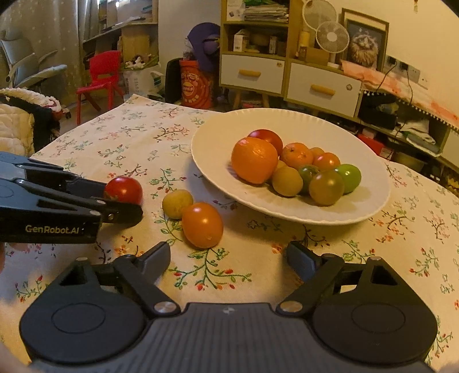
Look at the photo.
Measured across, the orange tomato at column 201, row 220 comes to 0.029 metres.
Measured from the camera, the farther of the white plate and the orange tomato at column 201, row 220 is the white plate.
